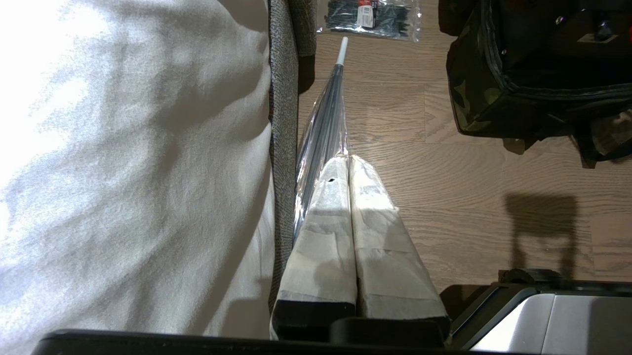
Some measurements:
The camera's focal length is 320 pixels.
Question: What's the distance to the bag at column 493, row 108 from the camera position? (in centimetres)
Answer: About 55.0cm

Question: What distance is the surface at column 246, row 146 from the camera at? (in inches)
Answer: About 9.5in

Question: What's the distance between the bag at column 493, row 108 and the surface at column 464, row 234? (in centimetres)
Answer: About 24.8cm

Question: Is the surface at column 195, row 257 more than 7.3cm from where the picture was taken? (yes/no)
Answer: Yes

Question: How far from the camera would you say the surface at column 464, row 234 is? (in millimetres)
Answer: About 636mm

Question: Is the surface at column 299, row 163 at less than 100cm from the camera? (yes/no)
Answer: Yes

